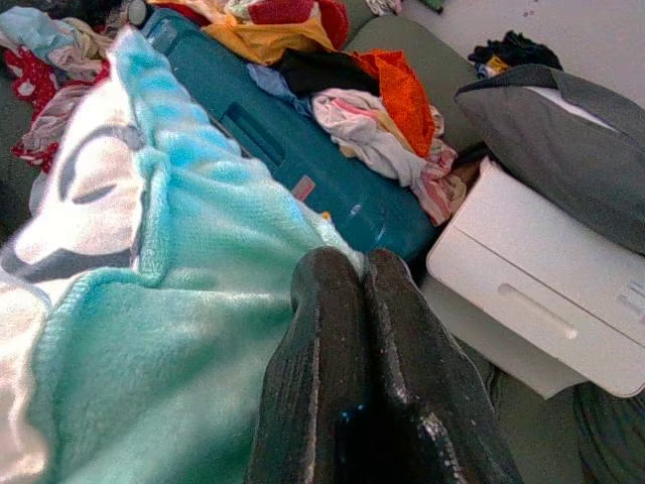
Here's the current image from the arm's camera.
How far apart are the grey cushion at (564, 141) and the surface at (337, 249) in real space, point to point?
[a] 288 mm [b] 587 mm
b
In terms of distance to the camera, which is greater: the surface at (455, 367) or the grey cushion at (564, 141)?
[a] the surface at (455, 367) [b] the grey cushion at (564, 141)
b
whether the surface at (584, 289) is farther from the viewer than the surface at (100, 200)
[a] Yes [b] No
a
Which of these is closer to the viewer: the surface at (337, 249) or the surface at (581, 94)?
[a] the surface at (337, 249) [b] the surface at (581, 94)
a
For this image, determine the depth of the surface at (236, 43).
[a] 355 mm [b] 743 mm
b
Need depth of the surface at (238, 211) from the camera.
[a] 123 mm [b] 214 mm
a
